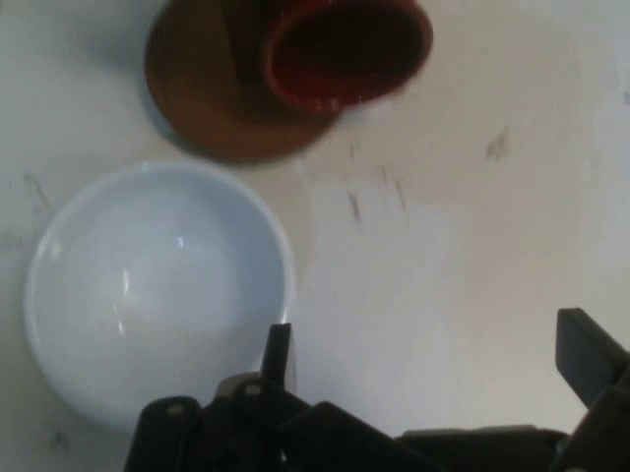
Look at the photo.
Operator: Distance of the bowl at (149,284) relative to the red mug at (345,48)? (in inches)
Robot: Somewhere around 7.7 inches.
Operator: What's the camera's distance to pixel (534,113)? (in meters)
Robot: It's about 0.436 meters away.
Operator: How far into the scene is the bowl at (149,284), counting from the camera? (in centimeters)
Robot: About 37.5 centimeters.
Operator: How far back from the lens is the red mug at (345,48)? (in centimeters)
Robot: Depth: 38.8 centimeters.
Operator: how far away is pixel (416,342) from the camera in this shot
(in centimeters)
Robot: 38.7 centimeters from the camera.
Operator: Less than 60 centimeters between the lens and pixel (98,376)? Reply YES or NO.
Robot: YES
